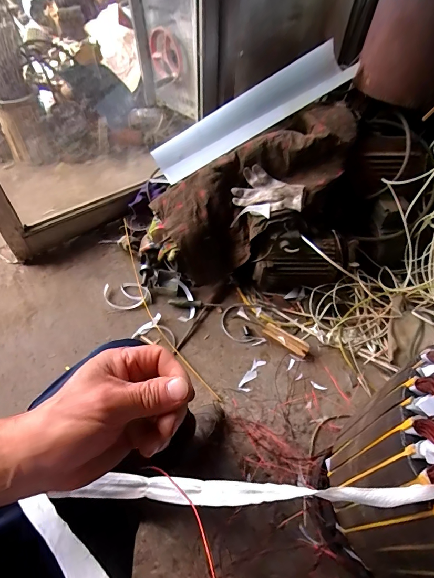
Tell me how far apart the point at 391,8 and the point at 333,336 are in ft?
2.782

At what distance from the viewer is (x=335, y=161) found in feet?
3.076

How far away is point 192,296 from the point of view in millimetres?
1068

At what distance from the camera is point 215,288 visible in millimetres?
1061

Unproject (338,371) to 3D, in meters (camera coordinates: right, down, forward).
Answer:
(0.326, 0.221, 0.934)

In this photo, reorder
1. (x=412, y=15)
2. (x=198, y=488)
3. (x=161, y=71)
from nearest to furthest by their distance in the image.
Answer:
(x=198, y=488)
(x=412, y=15)
(x=161, y=71)

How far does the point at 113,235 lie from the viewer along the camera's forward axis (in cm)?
118.7

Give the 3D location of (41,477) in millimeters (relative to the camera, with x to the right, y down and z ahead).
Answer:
(-116, 125, 230)

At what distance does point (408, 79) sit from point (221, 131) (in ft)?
1.707

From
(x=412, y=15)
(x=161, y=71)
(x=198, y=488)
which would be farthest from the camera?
(x=161, y=71)

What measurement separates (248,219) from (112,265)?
1.544 ft

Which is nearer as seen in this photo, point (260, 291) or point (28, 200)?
point (260, 291)

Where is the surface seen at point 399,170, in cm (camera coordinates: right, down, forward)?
(50.9, -33.0, 97.1)

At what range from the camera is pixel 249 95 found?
1034mm

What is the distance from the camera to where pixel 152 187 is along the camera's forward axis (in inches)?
45.94

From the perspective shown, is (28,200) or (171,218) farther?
(28,200)

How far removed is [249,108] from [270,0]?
346mm

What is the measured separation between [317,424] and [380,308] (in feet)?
1.296

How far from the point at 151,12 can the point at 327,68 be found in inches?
26.45

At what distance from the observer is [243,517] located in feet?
2.399

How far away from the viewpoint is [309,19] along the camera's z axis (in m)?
1.302

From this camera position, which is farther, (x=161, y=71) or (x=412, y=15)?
(x=161, y=71)

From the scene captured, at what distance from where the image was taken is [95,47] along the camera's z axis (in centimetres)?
149.2
